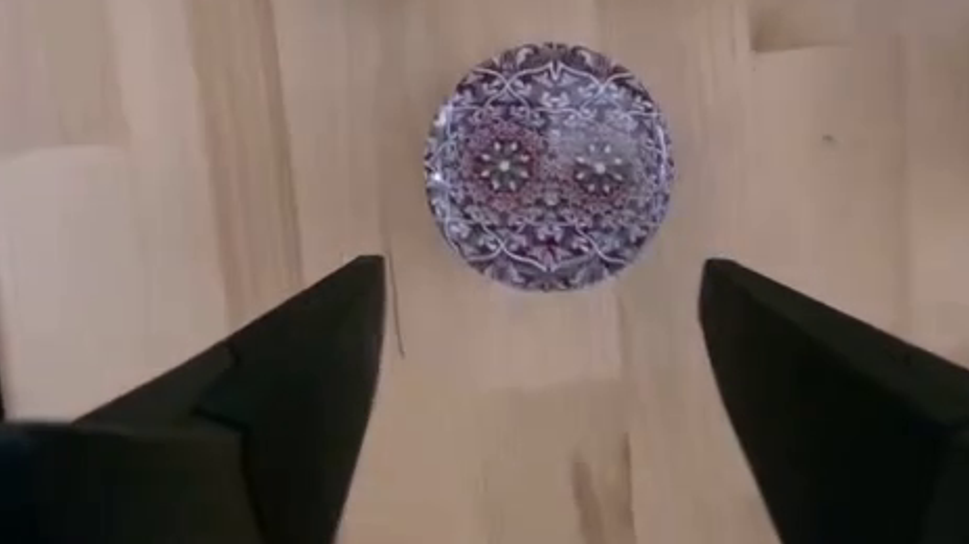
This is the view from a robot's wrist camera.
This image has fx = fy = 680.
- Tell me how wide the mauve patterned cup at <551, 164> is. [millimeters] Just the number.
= 60
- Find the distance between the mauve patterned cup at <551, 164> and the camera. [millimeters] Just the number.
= 162
